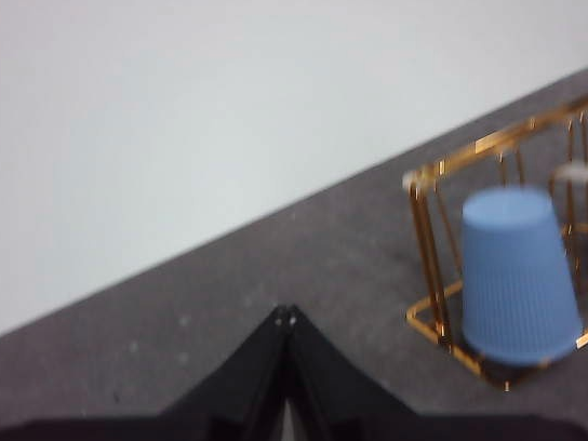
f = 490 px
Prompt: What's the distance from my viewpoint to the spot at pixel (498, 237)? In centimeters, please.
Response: 32.1 centimeters

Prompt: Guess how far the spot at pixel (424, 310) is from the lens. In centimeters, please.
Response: 49.0 centimeters

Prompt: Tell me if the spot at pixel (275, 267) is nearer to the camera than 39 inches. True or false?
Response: true

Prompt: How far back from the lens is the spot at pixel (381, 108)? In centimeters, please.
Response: 85.3 centimeters

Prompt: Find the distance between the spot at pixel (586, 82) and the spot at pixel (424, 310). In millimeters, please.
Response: 662 millimeters

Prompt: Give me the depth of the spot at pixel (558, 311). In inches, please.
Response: 13.3 inches

